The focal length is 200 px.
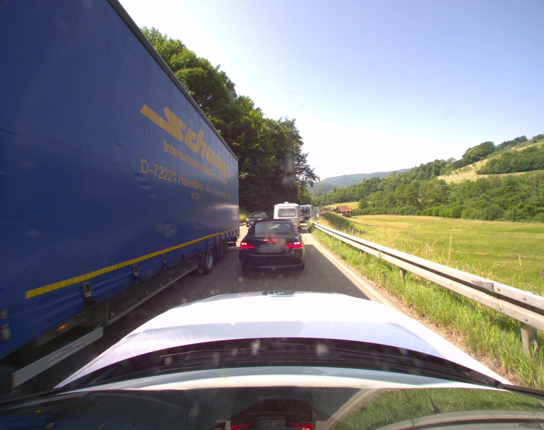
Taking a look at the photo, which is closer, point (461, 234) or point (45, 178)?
point (45, 178)

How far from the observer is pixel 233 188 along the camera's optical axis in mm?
8093

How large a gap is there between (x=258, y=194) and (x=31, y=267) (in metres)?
33.3

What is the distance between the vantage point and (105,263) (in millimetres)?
2089

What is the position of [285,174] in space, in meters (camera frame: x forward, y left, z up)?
(47.66, -2.23, 9.15)

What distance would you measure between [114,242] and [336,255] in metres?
6.44

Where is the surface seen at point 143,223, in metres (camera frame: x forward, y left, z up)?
(2.73, 1.77, -0.13)

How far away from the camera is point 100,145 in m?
2.09

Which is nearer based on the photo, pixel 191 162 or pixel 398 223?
pixel 191 162

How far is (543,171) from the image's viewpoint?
2699 inches

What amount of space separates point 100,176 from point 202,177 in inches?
115

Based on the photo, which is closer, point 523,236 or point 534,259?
point 534,259

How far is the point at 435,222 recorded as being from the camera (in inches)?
2891

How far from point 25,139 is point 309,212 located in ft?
123

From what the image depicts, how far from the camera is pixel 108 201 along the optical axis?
2172mm

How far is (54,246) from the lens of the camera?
181cm

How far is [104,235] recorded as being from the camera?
213cm

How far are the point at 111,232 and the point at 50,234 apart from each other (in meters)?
0.45

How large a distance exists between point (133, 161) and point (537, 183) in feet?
363

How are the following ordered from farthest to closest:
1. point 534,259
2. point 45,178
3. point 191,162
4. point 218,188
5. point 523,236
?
1. point 523,236
2. point 534,259
3. point 218,188
4. point 191,162
5. point 45,178

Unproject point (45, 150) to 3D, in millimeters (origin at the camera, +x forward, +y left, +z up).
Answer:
(1832, 2072, 565)

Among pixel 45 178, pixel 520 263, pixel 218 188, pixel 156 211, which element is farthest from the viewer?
pixel 520 263

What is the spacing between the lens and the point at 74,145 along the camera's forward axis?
183 centimetres
